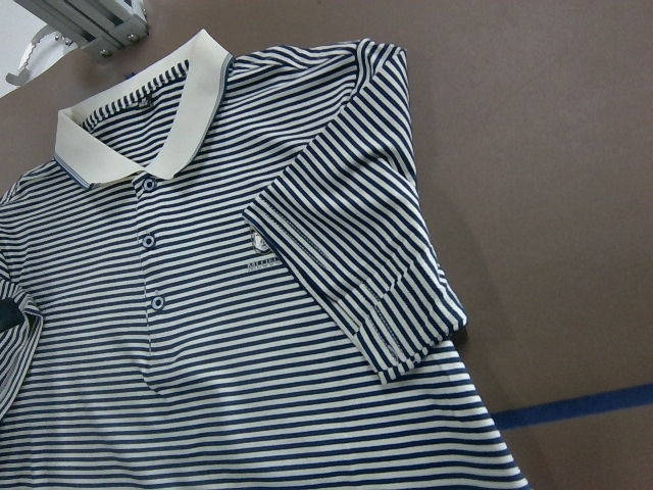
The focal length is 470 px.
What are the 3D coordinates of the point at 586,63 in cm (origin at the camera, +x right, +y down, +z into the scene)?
(15.8, -11.0, 28.7)

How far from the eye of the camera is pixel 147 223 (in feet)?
1.247

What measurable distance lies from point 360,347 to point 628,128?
202 millimetres

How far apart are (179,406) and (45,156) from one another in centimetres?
28.5

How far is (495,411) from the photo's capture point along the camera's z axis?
0.266 m

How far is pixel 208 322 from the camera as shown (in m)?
0.346

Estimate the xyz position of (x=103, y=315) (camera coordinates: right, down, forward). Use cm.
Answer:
(-18.2, 5.9, 38.3)

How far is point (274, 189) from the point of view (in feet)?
1.116

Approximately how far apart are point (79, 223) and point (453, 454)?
0.355 m

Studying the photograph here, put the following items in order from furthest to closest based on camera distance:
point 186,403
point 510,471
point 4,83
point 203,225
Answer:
point 4,83 → point 203,225 → point 186,403 → point 510,471

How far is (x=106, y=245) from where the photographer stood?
1.305 ft

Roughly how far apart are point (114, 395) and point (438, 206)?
27.9 cm

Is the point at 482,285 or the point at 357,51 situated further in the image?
the point at 357,51

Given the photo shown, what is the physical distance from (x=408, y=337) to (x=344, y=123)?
0.499ft

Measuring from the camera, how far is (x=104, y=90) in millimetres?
441

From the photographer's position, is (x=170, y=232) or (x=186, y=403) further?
(x=170, y=232)

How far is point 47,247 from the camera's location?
0.424 m

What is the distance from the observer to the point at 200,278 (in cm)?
35.6

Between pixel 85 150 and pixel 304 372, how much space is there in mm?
279

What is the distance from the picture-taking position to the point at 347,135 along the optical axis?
326mm

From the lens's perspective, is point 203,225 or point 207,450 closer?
point 207,450

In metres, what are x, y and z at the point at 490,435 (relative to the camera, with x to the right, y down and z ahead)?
(0.087, 0.103, 0.252)

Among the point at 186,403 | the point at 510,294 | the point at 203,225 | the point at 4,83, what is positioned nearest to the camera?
the point at 510,294
